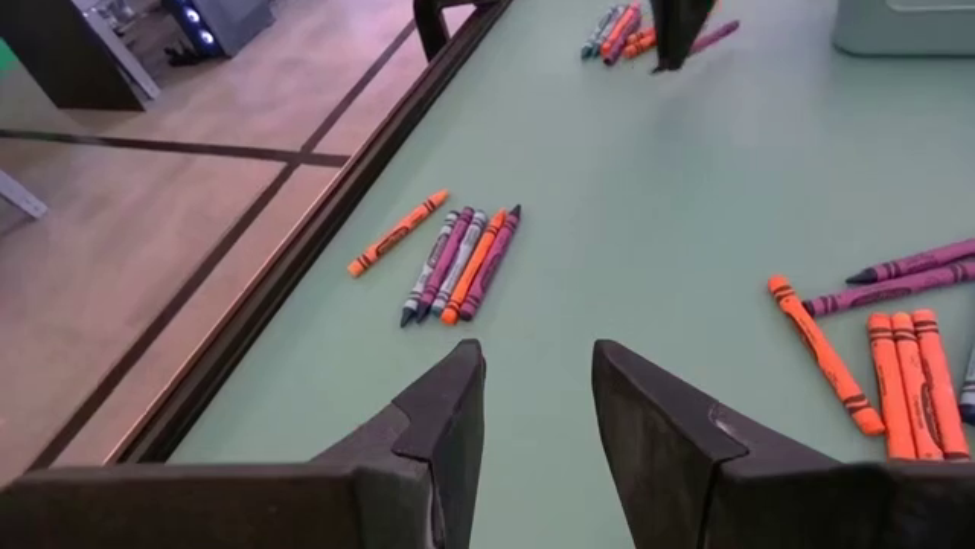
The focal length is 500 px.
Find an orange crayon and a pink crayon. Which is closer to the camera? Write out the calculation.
Orange crayon: at (855, 401), depth ~ 21.3 cm
Pink crayon: at (445, 261), depth ~ 32.5 cm
Compare the depths: 21.3 < 32.5
Closer: orange crayon
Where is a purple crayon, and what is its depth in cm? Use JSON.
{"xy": [498, 249], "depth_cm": 32.0}
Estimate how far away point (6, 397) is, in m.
1.527
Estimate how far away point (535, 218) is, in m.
0.339
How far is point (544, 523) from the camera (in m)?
0.225
